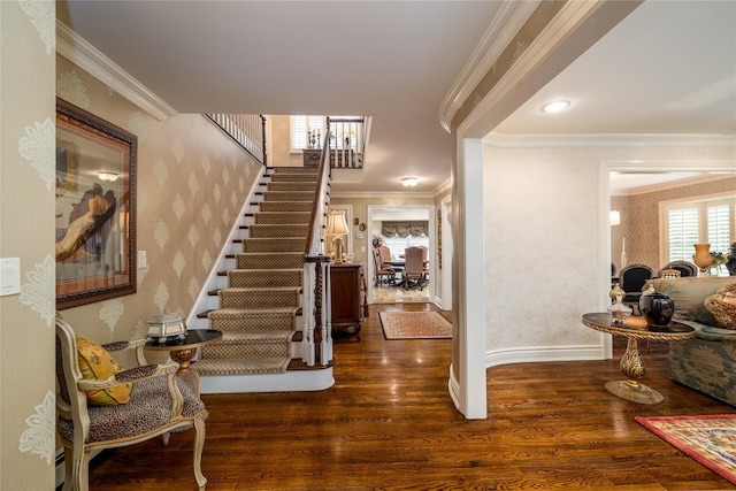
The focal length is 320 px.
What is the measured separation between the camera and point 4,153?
39.0 inches

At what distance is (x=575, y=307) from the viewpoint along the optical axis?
3467 mm

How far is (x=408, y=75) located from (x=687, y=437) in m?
2.91

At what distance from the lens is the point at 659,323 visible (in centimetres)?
246

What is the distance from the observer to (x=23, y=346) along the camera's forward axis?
1046 mm

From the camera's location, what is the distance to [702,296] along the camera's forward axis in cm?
287

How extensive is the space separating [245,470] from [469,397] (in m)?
1.50

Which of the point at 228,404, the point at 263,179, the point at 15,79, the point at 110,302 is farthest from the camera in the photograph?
the point at 263,179

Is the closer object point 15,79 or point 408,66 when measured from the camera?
point 15,79

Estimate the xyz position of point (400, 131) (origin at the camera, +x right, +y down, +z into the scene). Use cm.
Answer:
(32, -112, 320)

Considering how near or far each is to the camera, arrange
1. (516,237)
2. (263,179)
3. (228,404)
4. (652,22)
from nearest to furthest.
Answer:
(652,22) < (228,404) < (516,237) < (263,179)

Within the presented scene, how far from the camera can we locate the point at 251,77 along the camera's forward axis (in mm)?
2178

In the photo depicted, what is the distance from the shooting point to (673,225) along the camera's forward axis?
5926mm

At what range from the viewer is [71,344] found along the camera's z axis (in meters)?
1.35

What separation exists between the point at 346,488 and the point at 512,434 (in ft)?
3.78

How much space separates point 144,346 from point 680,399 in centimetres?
392

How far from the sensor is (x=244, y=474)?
1.78 meters

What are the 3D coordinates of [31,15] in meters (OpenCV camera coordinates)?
(-1.11, -0.76, 1.07)

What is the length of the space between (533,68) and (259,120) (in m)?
4.68

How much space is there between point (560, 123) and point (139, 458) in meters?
4.16

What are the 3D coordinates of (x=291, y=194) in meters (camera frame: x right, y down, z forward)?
(-1.16, -0.77, 4.91)

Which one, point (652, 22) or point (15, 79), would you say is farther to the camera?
point (652, 22)

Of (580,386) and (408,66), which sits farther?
(580,386)
